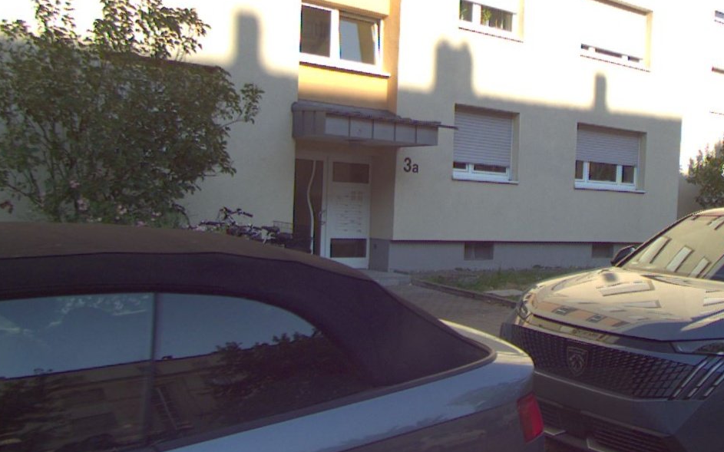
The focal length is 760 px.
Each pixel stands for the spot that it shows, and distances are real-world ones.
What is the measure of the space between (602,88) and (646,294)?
44.0 ft

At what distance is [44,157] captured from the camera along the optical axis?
978cm

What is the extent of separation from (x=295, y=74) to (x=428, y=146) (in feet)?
9.60

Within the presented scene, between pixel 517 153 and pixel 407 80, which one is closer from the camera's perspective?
pixel 407 80

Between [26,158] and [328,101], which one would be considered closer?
[26,158]

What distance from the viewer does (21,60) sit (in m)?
8.83

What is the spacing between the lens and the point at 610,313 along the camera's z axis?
13.3 feet

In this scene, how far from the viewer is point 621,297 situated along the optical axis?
13.8 feet

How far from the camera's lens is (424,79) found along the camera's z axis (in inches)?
546

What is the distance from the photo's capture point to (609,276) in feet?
15.6

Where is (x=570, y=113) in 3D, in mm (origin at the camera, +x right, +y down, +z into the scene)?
(4481, -2312, 16087)

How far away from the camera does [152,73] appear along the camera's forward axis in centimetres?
1006

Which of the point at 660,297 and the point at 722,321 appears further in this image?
the point at 660,297

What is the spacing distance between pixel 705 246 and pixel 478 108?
363 inches

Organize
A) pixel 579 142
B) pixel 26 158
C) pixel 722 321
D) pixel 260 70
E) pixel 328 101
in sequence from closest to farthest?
pixel 722 321, pixel 26 158, pixel 260 70, pixel 328 101, pixel 579 142

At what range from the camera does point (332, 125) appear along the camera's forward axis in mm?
11596

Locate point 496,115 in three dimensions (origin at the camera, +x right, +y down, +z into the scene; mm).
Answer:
(2712, -2129, 15202)

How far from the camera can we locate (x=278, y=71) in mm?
12274

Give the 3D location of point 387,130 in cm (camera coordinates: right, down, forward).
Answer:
(42, -147, 1217)

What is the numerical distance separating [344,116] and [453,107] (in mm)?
3275

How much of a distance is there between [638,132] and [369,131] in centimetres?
858

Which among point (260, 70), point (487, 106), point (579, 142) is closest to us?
point (260, 70)

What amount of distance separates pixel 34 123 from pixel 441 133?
697 cm
